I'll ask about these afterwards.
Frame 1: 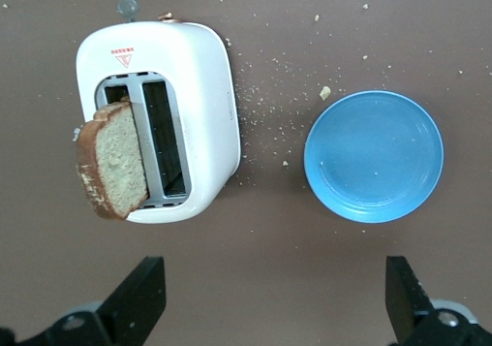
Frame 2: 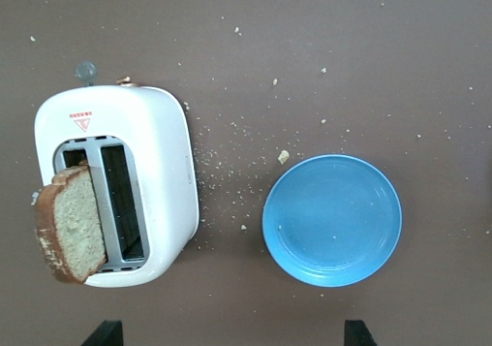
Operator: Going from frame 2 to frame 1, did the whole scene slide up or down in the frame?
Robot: up
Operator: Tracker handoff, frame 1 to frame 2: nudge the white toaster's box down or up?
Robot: down
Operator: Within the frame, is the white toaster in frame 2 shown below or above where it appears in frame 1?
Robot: below
